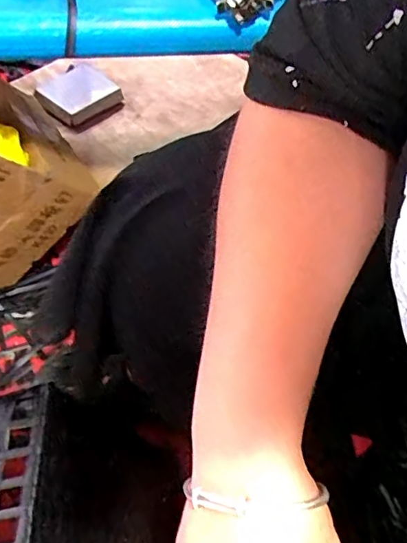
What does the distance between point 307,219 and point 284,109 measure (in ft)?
0.20

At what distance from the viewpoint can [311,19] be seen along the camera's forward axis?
10.54 inches

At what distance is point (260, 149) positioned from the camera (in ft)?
0.97

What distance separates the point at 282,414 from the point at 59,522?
333 mm

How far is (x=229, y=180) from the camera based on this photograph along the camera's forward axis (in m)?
0.32

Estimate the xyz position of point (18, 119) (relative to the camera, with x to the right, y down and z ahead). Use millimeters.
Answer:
(-298, -246, 883)

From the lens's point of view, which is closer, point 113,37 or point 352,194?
point 352,194

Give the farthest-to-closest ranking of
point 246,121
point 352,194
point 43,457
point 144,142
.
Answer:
point 144,142, point 43,457, point 246,121, point 352,194

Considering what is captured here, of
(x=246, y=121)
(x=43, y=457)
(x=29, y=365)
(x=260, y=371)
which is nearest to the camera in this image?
(x=260, y=371)

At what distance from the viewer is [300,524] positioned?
24.2 centimetres

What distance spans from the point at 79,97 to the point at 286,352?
3.371 ft

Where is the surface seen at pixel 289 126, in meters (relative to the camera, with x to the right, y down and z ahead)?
(0.046, -0.077, 0.285)

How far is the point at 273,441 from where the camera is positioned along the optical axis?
246 millimetres

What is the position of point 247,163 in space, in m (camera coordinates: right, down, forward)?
(0.025, -0.061, 0.304)

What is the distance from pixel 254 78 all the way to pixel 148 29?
0.28 metres

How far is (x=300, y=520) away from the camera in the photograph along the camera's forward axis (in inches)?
9.54

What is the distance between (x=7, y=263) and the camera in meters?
0.88

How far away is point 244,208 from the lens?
0.957 ft

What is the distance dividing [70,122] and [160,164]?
72.9cm

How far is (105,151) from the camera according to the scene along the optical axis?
98.9 cm

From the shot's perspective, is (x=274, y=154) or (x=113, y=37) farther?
(x=113, y=37)

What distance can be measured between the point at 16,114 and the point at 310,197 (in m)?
0.73

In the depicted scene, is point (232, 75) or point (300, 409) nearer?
point (300, 409)
